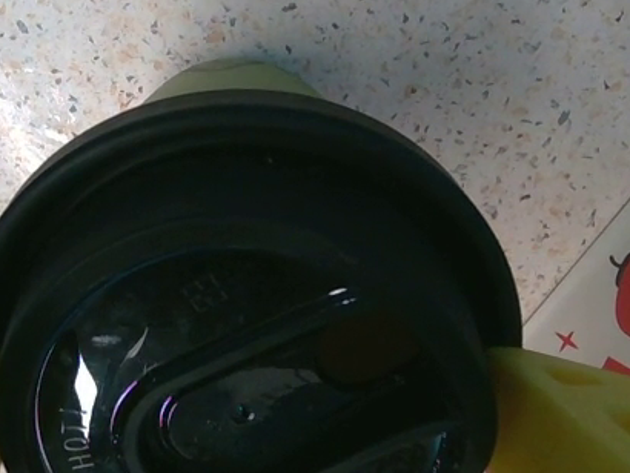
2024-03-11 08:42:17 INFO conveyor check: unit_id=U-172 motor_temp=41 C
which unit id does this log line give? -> U-172
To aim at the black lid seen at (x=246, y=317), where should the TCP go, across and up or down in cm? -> 0.0 right and 1.8 up
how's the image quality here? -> a bit soft and grainy, with dark shadows
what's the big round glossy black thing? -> it's a plastic lid, like the kind on a takeaway hot drink cup.
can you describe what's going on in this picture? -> a shiny black plastic lid fills most of the view, with a bit of something pale green showing behind it. it's over a light speckled surface, with a yellow piece at the lower right. part of a white item with red printing pokes in at the right edge.
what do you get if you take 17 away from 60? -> taking 17 away from 60 leaves 43.
